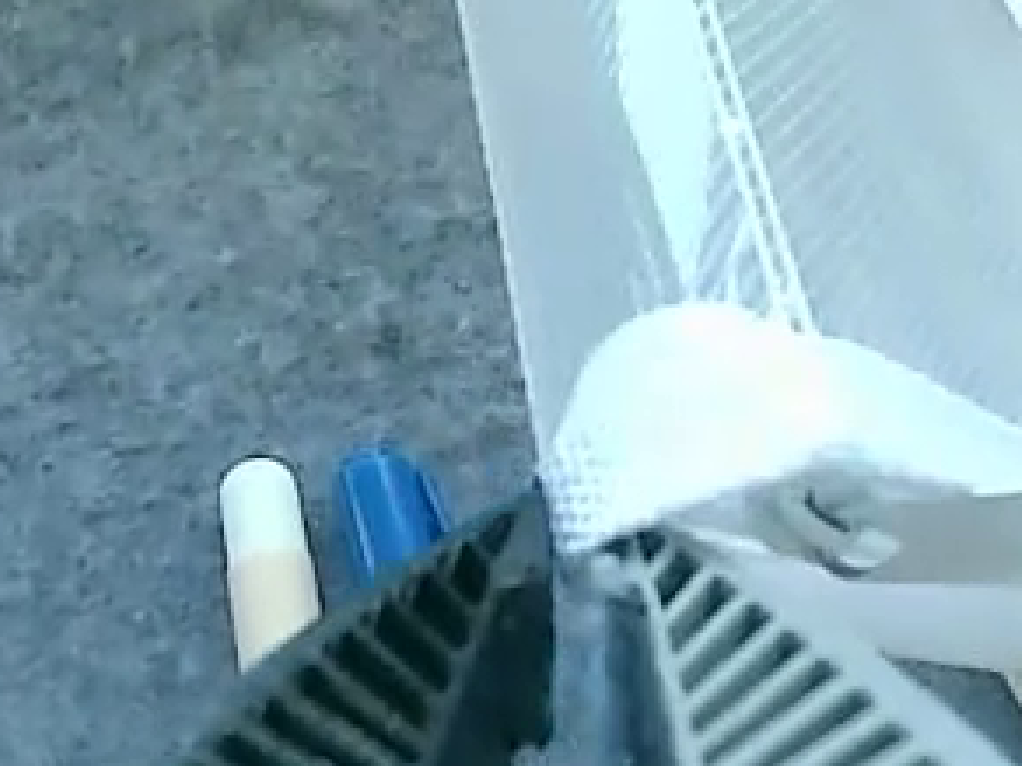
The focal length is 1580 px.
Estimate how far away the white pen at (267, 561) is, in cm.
22.6
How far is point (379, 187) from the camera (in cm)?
26.4
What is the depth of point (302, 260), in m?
0.257
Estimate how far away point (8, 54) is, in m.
0.276
